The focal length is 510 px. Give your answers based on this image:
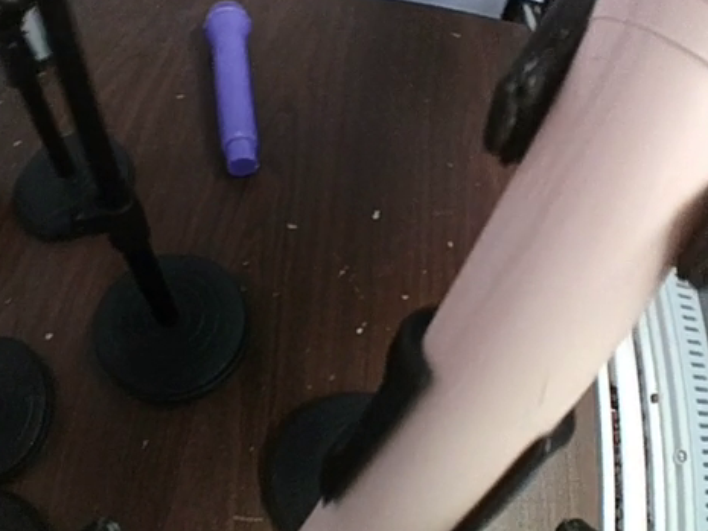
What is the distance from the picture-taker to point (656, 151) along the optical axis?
0.215 feet

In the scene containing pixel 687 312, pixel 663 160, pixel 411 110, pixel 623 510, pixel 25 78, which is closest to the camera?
pixel 663 160

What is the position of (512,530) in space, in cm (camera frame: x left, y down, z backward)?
(-10.6, 17.2, -29.6)

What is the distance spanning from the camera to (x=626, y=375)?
36.3 cm

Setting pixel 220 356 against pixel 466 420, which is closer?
pixel 466 420

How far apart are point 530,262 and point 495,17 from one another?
0.725 metres

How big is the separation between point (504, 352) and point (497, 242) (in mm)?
18

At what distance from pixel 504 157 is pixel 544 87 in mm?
14

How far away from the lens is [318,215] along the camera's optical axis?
0.409 m

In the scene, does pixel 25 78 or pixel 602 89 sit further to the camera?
pixel 25 78

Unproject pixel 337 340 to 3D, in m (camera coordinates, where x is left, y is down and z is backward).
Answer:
(0.012, 0.052, -0.355)

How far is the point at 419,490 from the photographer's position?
96 mm

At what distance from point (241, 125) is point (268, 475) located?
28.0 centimetres

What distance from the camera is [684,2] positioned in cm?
5.8

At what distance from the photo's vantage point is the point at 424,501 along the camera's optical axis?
97 mm

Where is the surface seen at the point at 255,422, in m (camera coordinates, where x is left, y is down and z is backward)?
(0.064, 0.102, -0.318)

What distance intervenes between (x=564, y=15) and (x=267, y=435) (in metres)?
0.296

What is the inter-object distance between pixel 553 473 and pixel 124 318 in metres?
0.316

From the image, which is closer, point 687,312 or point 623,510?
point 623,510

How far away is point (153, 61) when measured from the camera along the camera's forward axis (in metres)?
0.498

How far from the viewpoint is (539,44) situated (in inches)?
3.05

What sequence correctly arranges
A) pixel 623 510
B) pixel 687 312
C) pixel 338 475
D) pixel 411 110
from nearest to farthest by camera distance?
1. pixel 338 475
2. pixel 623 510
3. pixel 687 312
4. pixel 411 110

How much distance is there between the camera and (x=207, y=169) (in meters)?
0.423
